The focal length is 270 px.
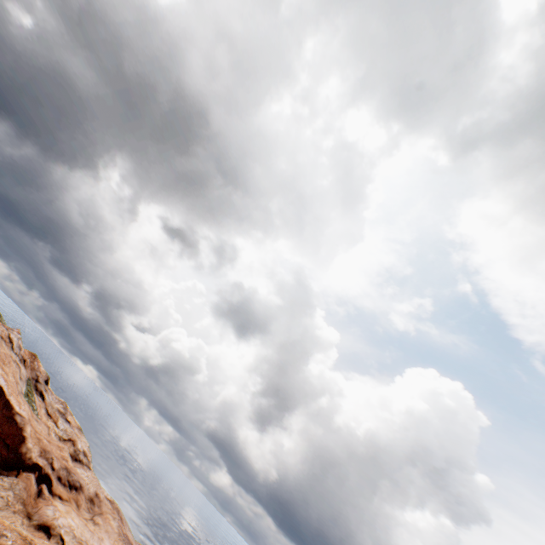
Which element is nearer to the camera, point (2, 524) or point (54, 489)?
point (2, 524)

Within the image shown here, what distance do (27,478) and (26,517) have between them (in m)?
3.64

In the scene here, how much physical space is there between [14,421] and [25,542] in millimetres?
11679

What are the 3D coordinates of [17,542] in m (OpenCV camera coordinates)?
(-21.50, 22.79, 22.97)

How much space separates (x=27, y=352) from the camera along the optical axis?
4431 centimetres

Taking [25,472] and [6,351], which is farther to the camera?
[6,351]

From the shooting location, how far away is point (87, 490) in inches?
1444

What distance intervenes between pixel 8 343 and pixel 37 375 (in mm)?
8560

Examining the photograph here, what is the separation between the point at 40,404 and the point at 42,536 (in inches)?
836

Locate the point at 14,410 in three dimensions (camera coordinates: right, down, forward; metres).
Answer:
(-28.68, 15.35, 30.23)

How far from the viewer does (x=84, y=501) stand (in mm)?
35594

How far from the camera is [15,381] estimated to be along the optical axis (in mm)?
36812

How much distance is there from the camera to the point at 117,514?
39.6 m

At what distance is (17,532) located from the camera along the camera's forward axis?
78.5 feet

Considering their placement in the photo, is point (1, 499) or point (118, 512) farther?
point (118, 512)

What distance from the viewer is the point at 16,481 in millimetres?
28672

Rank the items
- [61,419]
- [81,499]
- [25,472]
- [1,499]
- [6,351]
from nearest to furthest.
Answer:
[1,499], [25,472], [81,499], [6,351], [61,419]

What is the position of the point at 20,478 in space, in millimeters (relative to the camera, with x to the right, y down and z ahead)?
(-27083, 22134, 29328)

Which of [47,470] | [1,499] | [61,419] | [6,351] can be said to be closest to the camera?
[1,499]

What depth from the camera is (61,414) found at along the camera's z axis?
46656 mm

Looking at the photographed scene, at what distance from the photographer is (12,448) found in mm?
29594

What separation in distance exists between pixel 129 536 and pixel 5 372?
29.3m

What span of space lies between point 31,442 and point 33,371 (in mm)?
16987
